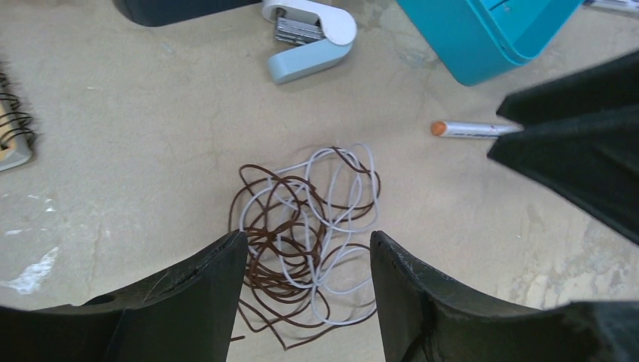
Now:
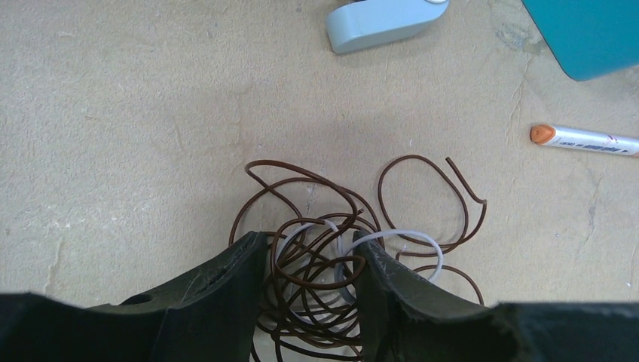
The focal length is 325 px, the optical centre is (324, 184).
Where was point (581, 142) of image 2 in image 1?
[469, 132]
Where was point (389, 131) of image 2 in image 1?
[321, 135]
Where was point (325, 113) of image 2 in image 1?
[272, 126]
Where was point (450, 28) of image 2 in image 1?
[363, 56]
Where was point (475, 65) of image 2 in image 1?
[384, 82]
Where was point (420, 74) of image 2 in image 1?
[342, 92]
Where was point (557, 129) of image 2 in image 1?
[449, 124]
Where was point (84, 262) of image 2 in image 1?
[114, 236]
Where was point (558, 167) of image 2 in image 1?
[456, 151]
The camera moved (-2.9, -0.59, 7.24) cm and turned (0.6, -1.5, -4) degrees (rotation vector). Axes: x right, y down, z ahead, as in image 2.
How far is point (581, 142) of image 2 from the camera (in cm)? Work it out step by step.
In image 1: (469, 132)
Lens distortion: small
Without the rotation = (469, 132) rotated by (-0.6, 1.5, 4) degrees = (482, 146)
Parallax in x = 482 − 581 = -99 px
Pixels from centre = 482 − 324 = 158 px
Depth = (focal length × move right − pixels from centre × move ahead) ÷ parallax = (325 × (-2.9) − 158 × 7.24) ÷ (-99) = (-942.5 − 1143.92) ÷ (-99) = -2086.42 ÷ (-99) = 21.1 cm
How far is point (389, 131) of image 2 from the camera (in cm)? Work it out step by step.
In image 1: (321, 135)
Lens distortion: small
Without the rotation = (321, 135) rotated by (-0.6, 1.5, 4) degrees = (333, 139)
Parallax in x = 333 − 389 = -56 px
Pixels from centre = 333 − 324 = 9 px
Depth = (focal length × move right − pixels from centre × move ahead) ÷ parallax = (325 × (-2.9) − 9 × 7.24) ÷ (-56) = (-942.5 − 65.16) ÷ (-56) = -1007.66 ÷ (-56) = 18.0 cm
